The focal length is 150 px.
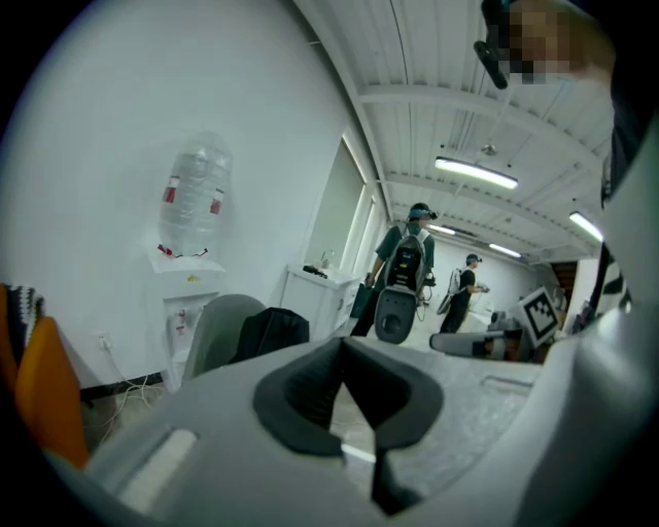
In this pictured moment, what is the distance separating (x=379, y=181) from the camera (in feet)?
10.801

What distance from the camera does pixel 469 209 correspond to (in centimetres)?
313.9

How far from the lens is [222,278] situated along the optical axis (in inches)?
26.01

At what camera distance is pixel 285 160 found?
1071mm

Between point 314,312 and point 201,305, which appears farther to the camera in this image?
point 314,312

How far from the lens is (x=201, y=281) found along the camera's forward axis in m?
0.555

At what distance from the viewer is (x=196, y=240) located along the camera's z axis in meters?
0.585

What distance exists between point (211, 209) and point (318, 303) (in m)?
1.090

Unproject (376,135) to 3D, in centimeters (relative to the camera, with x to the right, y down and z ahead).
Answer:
(72.1, -216.1, 215.4)

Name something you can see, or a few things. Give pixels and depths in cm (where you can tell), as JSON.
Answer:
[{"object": "chair", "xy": [218, 327], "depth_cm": 52.1}, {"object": "water dispenser", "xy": [189, 205]}, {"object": "bag", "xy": [273, 330], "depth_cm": 50.5}]

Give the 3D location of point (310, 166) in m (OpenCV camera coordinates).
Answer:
(-0.225, -0.932, 1.352)

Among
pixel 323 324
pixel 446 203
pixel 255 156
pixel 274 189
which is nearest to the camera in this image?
pixel 255 156

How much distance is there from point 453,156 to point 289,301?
324.1 centimetres

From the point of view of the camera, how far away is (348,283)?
5.621 feet

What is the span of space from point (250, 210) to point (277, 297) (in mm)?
865

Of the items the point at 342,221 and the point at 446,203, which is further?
the point at 446,203

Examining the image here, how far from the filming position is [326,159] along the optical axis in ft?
5.081

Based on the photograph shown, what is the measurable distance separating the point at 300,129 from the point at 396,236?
4.396 ft
